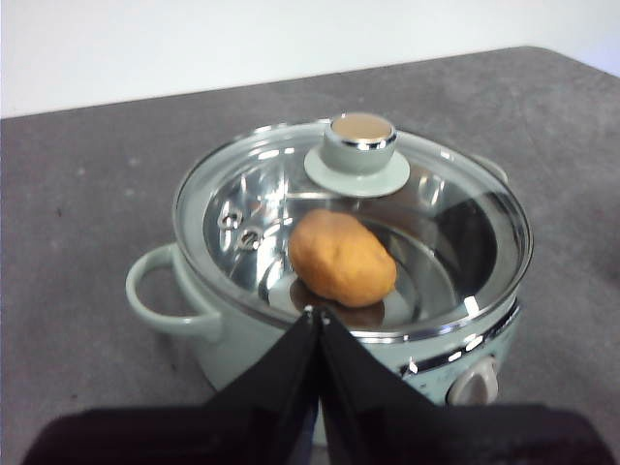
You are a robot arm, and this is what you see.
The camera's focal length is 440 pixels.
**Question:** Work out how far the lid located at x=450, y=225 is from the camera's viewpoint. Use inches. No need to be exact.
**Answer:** 14

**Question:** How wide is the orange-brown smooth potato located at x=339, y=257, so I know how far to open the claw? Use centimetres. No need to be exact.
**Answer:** 9

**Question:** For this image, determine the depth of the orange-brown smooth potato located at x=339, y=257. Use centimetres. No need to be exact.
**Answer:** 32

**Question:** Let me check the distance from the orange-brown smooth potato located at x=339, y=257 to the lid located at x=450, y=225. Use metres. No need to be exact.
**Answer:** 0.10

